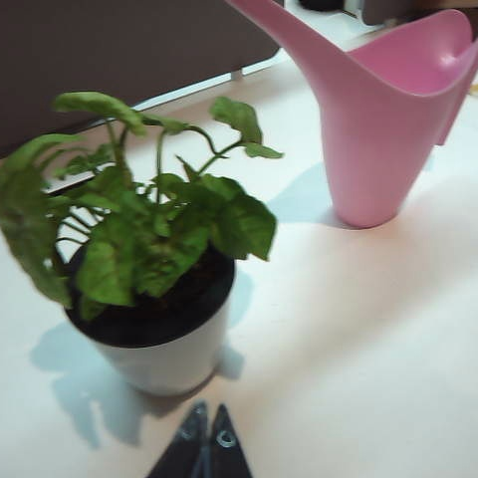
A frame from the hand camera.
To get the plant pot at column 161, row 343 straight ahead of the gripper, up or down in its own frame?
down
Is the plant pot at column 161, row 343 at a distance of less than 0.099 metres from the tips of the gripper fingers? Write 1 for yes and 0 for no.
0
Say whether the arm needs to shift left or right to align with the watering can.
right
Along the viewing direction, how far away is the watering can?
0.406 metres
